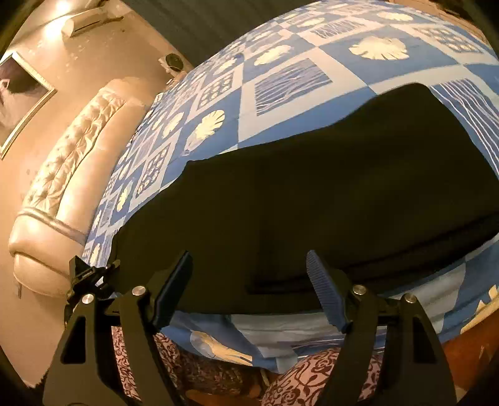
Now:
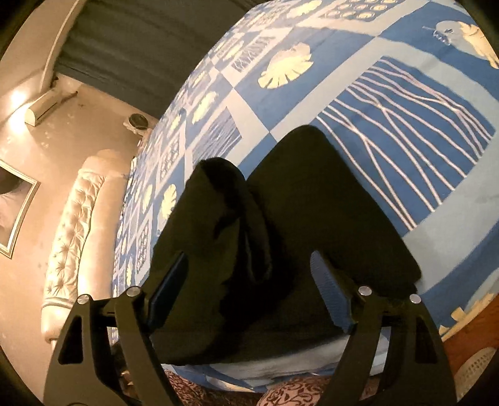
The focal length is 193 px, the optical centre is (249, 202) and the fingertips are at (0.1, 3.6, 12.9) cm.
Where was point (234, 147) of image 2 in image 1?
[322, 87]
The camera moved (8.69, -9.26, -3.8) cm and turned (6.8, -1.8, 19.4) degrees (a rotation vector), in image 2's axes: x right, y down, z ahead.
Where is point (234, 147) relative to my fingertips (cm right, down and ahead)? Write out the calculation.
In image 1: (322, 87)
Lens distortion: too large to triangulate
Estimated depth ≈ 31.3 cm
Right of the camera ≈ -2.5 cm
Down from the camera ≈ -9.2 cm
From the fingertips = (right, down, depth) − fingertips = (-2.5, -9.2, 31.3) − (0.1, 3.6, 12.9) = (-2.6, -12.8, 18.4) cm
Between the fingers? no
